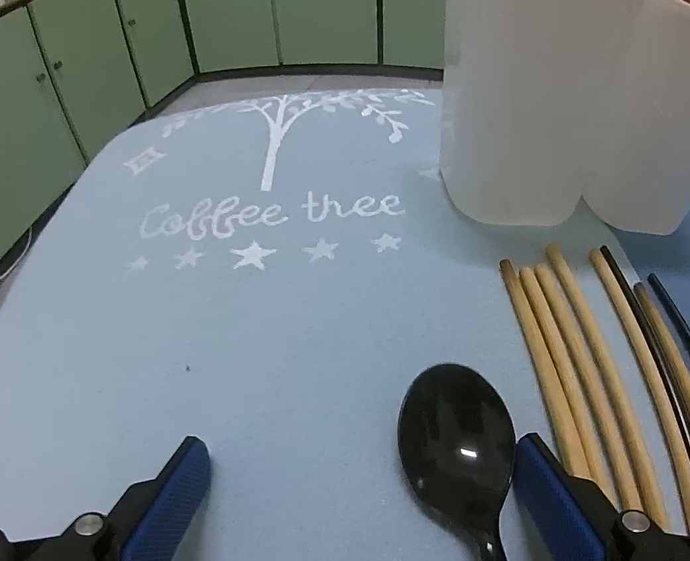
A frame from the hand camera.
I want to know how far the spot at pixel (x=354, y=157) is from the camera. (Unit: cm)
22 cm, roughly.
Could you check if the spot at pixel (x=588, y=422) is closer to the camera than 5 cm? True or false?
False.
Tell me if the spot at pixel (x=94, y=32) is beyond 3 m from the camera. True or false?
False.
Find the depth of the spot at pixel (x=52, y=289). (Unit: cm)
Around 17 cm.
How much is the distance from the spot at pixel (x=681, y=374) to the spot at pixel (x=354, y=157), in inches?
Best guess: 8 in.
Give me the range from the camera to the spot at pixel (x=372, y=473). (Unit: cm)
About 11 cm.
